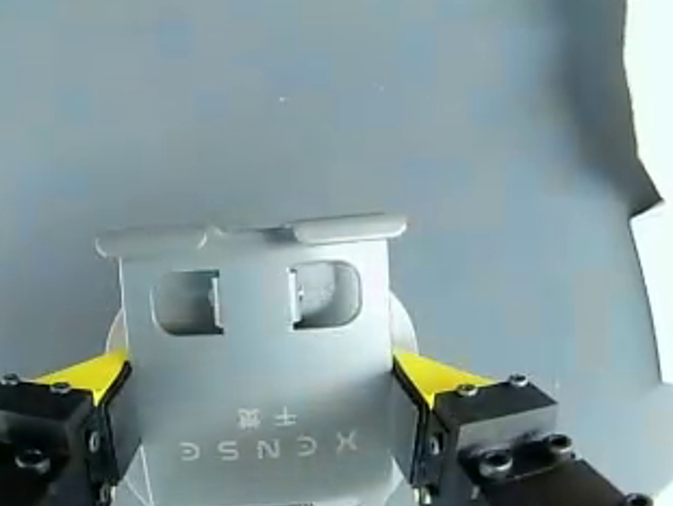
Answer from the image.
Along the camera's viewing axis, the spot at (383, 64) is 26.5 centimetres out.
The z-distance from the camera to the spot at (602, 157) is 29.4 centimetres.
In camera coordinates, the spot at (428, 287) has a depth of 26.4 centimetres.
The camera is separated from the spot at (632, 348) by 29.3 centimetres.
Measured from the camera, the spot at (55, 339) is 22.3 centimetres away.
